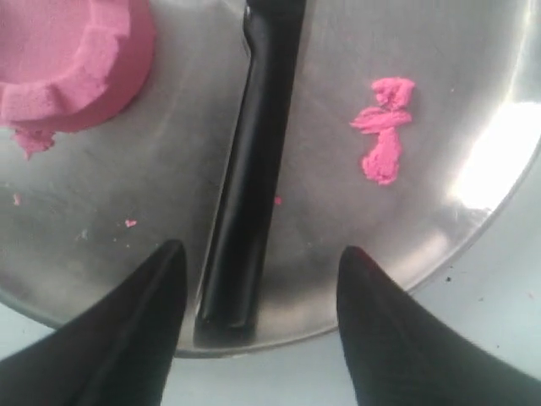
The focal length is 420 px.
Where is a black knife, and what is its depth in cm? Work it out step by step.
Location: (250, 170)
Endpoints: (227, 168), (277, 175)
Span in the image = sqrt((277 - 227)^2 + (175 - 168)^2) = 50 px
Actual span: about 1.9 cm
Depth = focal length * actual span / span in the image = 420 * 1.9 / 50 = 16.0 cm
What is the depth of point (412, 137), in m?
0.165
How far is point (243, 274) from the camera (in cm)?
15.1
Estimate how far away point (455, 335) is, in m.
0.078
